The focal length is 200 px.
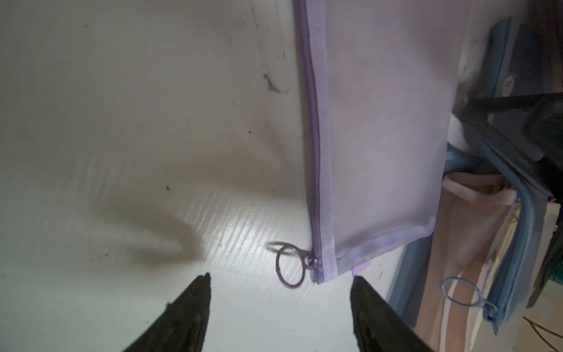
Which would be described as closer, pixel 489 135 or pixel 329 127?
pixel 329 127

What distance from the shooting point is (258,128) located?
103 millimetres

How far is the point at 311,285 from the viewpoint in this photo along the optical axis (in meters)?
0.15

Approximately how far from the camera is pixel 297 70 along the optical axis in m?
0.10

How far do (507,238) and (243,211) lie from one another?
193 millimetres

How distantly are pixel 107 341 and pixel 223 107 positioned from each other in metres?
0.13

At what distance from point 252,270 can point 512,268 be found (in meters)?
0.19

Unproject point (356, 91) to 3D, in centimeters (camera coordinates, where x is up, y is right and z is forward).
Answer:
(4.5, 4.4, 11.4)

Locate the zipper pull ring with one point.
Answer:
(304, 257)

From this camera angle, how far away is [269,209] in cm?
11.9

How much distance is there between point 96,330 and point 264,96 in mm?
139

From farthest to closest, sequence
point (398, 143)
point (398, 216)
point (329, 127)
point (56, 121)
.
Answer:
1. point (398, 216)
2. point (398, 143)
3. point (329, 127)
4. point (56, 121)

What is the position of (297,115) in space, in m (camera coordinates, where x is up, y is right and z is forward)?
(0.031, 0.009, 0.108)

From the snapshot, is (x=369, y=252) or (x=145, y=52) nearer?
(x=145, y=52)

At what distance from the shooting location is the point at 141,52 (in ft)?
0.25

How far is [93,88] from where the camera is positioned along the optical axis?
0.244 feet

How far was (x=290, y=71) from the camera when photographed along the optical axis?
0.10 meters

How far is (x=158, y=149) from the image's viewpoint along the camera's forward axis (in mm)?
88
